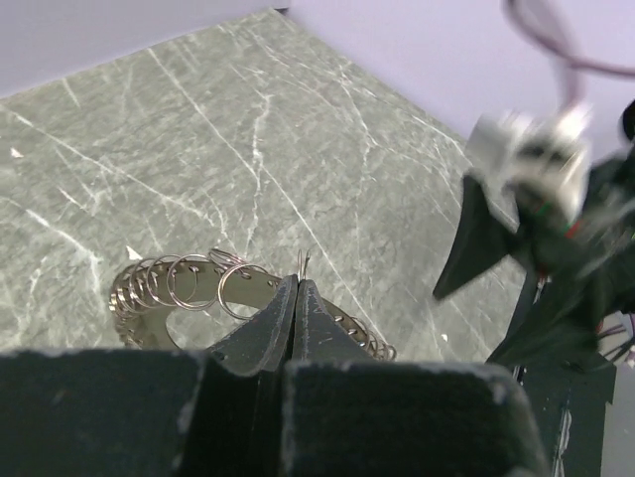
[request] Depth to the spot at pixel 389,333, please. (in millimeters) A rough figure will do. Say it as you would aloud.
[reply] four hundred seventy millimetres
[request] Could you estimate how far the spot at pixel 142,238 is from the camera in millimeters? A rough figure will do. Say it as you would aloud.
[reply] four hundred forty-five millimetres
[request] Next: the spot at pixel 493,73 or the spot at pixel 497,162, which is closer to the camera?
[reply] the spot at pixel 497,162
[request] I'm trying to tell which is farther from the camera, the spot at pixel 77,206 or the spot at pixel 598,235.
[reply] the spot at pixel 77,206
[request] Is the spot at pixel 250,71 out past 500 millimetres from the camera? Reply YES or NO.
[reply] YES
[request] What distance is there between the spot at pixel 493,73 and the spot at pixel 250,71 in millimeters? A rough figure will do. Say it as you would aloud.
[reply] four hundred forty-seven millimetres
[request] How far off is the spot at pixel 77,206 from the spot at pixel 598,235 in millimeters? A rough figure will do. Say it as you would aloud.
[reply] five hundred two millimetres
